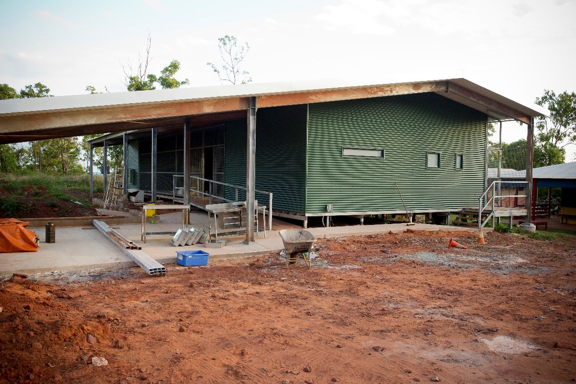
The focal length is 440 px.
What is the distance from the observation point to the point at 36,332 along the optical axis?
4.27 meters

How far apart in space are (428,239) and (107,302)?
370 inches

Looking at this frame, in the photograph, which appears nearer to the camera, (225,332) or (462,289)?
(225,332)

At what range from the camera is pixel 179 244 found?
33.2ft

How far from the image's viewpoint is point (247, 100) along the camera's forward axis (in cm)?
1034

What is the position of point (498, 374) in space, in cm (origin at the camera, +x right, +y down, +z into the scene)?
(192, 166, 398)

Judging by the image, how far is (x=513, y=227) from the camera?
15.5 metres

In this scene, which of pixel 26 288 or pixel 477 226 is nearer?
pixel 26 288

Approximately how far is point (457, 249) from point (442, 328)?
6.52 meters

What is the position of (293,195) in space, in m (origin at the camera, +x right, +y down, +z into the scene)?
(0.18, 0.12, 13.91)

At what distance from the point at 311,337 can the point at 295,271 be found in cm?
342

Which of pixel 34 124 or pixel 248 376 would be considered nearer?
pixel 248 376

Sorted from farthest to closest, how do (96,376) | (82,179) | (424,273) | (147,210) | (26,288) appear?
(82,179) → (147,210) → (424,273) → (26,288) → (96,376)

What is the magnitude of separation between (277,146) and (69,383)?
1164 centimetres

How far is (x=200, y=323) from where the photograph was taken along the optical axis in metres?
5.17

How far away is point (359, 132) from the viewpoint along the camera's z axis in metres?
14.5

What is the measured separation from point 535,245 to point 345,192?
18.8 ft

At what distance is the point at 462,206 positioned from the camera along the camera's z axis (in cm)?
1728

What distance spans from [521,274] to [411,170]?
7.82 m

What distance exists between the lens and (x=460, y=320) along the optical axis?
18.0 feet

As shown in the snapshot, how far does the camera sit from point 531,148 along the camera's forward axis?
15.7 metres

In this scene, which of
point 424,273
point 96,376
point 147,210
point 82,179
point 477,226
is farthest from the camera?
point 82,179

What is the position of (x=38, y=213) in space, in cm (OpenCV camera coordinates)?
(-1170, 101, 2050)
